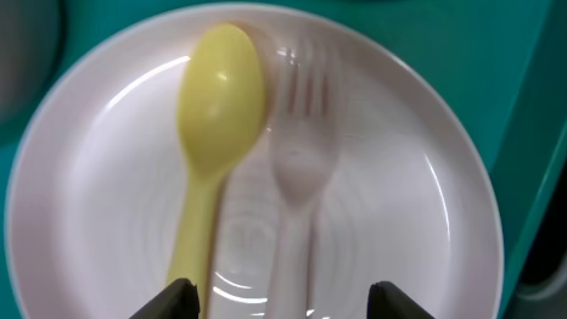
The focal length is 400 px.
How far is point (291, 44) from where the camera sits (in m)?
0.141

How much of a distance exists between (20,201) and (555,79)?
20.8 cm

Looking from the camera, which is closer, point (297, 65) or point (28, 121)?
point (297, 65)

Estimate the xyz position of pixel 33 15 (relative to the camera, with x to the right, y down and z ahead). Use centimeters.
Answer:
(-9.0, -5.2, 14.0)

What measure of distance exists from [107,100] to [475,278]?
0.505 ft

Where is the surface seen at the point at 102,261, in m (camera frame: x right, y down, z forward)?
(-0.081, 0.045, 0.175)

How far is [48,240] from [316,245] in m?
0.114

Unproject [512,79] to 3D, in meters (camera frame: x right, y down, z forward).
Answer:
(0.086, -0.030, 0.148)

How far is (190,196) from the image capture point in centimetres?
16.5

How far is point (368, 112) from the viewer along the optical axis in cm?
14.5

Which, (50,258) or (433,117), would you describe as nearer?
(433,117)

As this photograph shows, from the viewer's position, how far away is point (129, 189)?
6.64 inches

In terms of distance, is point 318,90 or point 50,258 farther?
point 50,258

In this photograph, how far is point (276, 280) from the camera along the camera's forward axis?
16.9 cm

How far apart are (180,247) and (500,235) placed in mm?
125

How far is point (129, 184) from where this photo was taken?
0.168 metres

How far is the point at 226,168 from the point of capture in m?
0.158

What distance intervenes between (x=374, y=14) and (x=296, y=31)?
0.034 meters

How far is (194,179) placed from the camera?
16.1 centimetres

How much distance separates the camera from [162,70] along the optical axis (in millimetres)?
151

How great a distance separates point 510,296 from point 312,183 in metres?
0.087
